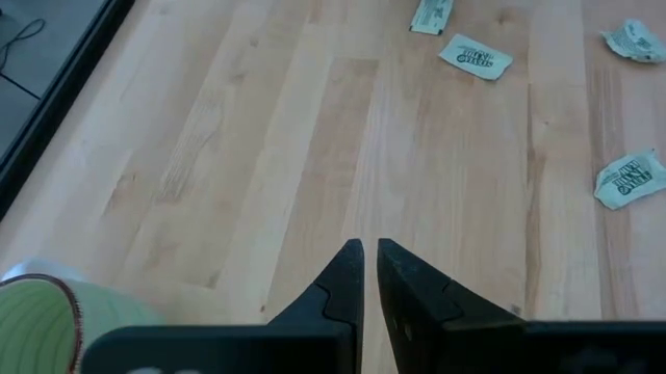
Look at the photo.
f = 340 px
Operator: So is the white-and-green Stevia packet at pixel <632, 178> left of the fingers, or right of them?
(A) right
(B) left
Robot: (A)
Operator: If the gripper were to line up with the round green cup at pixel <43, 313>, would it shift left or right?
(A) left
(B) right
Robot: (A)
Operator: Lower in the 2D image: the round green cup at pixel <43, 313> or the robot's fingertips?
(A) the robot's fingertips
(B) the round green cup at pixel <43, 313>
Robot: (B)
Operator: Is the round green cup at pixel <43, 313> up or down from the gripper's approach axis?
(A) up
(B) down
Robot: (B)
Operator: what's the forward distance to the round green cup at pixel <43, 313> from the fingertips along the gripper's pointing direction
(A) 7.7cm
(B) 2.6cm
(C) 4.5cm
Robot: (A)
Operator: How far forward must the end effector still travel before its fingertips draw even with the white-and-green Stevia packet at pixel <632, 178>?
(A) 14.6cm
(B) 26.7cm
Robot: (A)
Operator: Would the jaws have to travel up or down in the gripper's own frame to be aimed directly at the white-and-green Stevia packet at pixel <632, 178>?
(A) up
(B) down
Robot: (B)
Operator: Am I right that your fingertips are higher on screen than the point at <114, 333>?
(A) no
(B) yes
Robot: (B)
